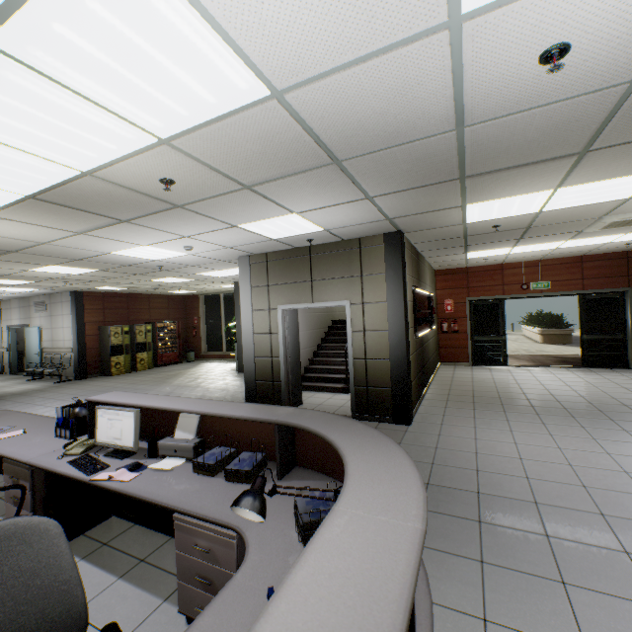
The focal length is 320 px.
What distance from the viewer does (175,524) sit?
6.67 feet

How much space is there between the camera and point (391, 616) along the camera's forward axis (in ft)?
2.48

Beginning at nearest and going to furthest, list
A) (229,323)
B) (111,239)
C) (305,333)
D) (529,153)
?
(529,153) → (111,239) → (305,333) → (229,323)

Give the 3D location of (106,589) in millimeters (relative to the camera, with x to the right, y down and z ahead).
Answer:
(-1545, 2010, 2326)

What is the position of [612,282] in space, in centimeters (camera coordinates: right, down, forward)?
(836, -93, 891)

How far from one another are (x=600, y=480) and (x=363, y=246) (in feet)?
14.3

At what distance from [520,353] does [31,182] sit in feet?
64.1

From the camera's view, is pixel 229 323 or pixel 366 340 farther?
pixel 229 323

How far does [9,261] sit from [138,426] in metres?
6.00

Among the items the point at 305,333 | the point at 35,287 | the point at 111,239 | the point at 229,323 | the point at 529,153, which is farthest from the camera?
the point at 229,323

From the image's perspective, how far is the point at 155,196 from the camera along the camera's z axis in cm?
337

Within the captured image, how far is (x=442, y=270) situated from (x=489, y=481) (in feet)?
27.7

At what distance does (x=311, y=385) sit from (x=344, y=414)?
2.03 m

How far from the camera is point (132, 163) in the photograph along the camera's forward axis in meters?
2.66

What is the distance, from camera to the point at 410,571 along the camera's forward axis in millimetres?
885

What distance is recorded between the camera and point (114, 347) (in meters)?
12.2

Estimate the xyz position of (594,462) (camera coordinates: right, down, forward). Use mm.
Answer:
(3350, 1761, 3795)

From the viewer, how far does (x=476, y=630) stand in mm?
1894

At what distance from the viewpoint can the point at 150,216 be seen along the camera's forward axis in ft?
13.2

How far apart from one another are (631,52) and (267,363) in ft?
20.0

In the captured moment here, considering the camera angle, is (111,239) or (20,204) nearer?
(20,204)

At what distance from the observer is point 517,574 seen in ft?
7.46

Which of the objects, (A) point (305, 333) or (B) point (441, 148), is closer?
(B) point (441, 148)
